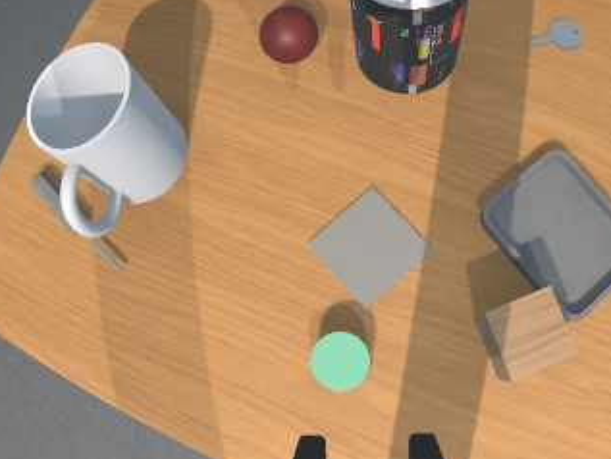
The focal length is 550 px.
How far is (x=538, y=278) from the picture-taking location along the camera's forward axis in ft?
1.061

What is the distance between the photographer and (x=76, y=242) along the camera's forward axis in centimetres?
39.1

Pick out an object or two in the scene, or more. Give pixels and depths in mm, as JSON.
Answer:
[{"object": "cap", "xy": [340, 361], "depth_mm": 321}, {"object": "mug", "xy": [122, 149], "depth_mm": 316}, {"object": "can", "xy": [407, 0], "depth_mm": 276}, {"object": "tile", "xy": [369, 247], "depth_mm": 355}, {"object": "screwdriver", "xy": [51, 201], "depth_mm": 385}, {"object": "cube", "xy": [525, 334], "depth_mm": 289}]

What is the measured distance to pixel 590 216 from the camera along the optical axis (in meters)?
0.336

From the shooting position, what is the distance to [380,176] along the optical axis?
14.48 inches

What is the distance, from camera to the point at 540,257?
33.5cm

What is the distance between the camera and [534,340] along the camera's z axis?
28.7cm
